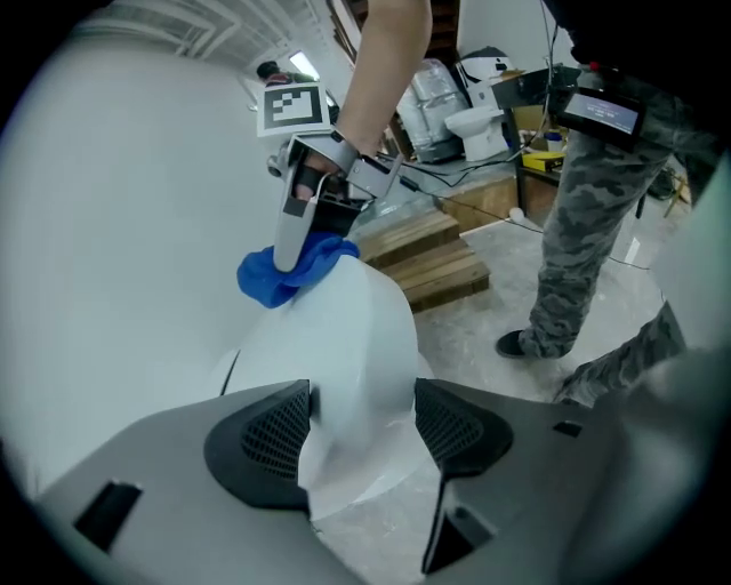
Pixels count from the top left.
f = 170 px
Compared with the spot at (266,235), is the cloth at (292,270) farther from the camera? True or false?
false
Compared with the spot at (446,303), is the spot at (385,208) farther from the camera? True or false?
true
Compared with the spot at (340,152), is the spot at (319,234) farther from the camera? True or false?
true
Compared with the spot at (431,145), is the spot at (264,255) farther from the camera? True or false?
false
